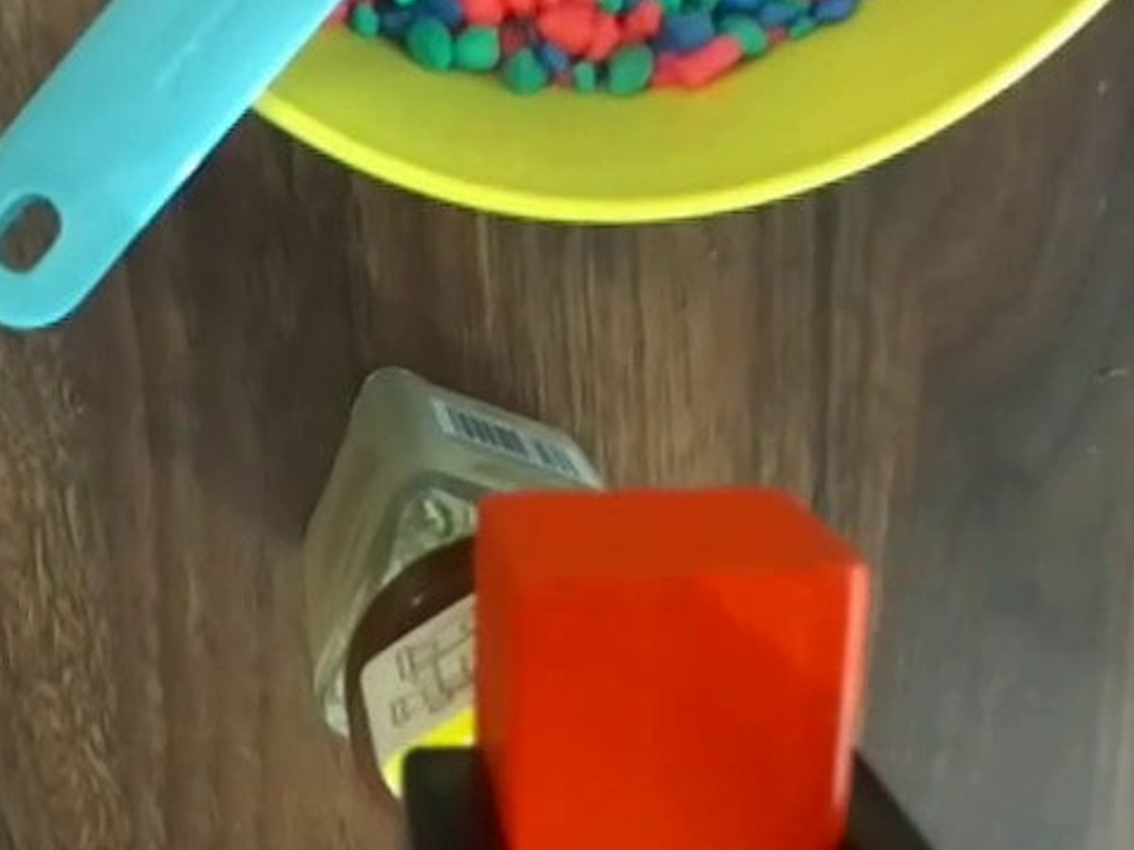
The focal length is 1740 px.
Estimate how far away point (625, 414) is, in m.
0.329
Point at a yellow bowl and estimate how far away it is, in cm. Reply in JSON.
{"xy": [653, 167], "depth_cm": 24.5}
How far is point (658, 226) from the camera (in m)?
0.316
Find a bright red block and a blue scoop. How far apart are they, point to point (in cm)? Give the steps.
Bright red block: pixel (677, 727), depth ≈ 14.5 cm
Blue scoop: pixel (155, 86), depth ≈ 22.2 cm
Gap in the image plane ≈ 9.3 cm
Depth gap = 22.2 − 14.5 = 7.7 cm
Distance = √(gap in the image plane² + depth gap²) = √(9.3² + 7.7²) = 12.1 cm
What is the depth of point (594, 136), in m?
0.252
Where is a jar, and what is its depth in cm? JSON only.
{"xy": [364, 511], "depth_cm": 27.1}
